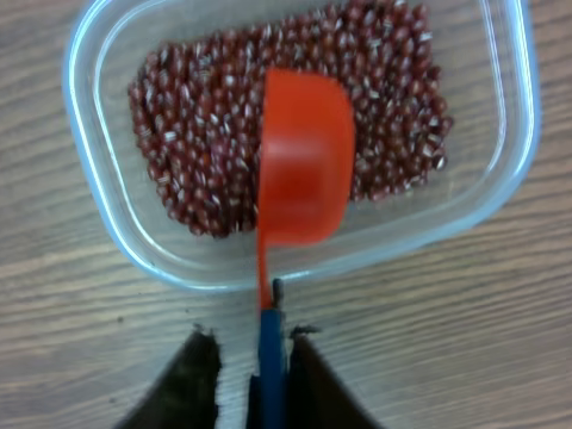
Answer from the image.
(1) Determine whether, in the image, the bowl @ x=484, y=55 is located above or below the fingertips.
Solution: Above
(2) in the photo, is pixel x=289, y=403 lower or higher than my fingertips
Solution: Lower
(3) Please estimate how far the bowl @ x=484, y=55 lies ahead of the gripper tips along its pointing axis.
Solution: 0.147 m
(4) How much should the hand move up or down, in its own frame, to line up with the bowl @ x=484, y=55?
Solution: Up 0.063 m
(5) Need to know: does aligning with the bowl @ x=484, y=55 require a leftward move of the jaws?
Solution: No
